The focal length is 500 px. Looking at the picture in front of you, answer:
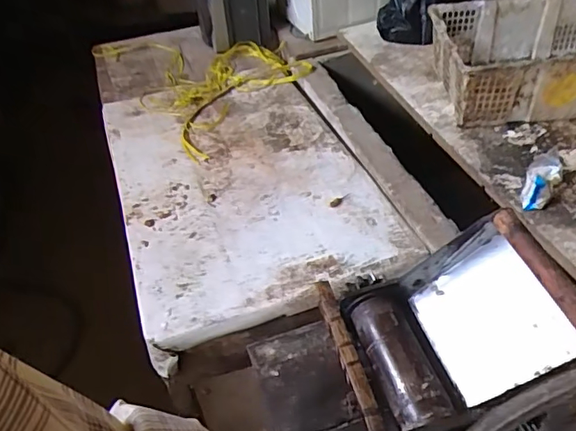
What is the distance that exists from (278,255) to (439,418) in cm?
55.3

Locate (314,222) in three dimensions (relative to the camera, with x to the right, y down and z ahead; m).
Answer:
(0.054, 0.015, 1.038)

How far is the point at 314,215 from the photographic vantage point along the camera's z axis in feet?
3.457

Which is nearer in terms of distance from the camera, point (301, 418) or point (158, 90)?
point (301, 418)

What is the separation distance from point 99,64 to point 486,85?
4.080 feet

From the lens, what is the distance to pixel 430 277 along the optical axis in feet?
1.882

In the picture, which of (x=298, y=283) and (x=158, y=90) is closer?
(x=298, y=283)

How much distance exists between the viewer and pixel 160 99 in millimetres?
1471

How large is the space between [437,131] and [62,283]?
1588 millimetres

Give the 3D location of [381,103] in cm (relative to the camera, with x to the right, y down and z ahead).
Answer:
(29.1, -34.9, 156.2)

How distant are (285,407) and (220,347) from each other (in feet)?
0.738

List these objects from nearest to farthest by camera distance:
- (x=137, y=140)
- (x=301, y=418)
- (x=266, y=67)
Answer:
(x=301, y=418) < (x=137, y=140) < (x=266, y=67)

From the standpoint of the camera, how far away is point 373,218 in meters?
1.032

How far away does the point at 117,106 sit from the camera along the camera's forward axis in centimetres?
144.9

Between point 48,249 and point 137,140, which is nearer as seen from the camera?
point 137,140

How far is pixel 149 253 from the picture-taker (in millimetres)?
1019

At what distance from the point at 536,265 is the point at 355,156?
751 mm

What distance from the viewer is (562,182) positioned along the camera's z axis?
39.41 inches

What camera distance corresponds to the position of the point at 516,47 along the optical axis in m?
1.356

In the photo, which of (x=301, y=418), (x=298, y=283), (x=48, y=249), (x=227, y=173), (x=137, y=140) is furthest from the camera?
(x=48, y=249)

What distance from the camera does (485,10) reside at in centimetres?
128.6

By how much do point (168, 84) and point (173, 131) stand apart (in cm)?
26.9

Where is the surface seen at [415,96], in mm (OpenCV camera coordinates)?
(325, -304, 1280)
